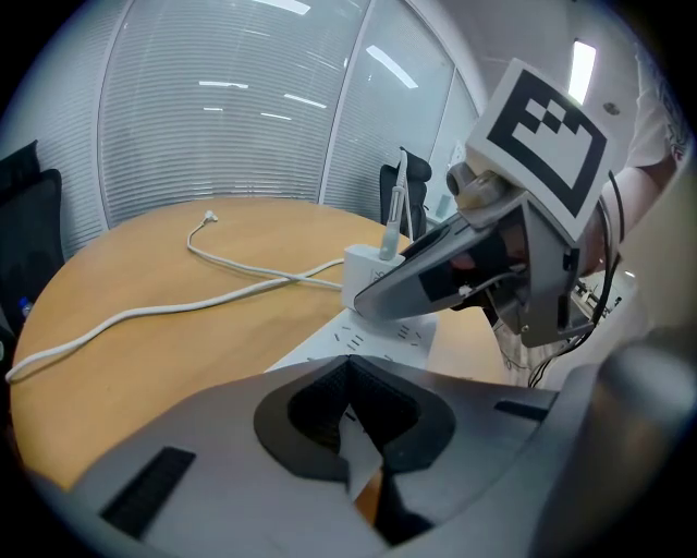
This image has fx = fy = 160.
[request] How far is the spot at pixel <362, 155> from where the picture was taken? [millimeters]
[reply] 866 mm
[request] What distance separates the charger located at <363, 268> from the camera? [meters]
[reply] 0.135 m
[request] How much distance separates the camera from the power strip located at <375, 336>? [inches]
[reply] 5.6 in
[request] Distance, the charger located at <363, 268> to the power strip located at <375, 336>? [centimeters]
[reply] 6.2 cm
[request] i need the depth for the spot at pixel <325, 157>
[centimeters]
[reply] 75.9 cm
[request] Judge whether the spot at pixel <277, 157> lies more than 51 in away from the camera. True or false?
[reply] false
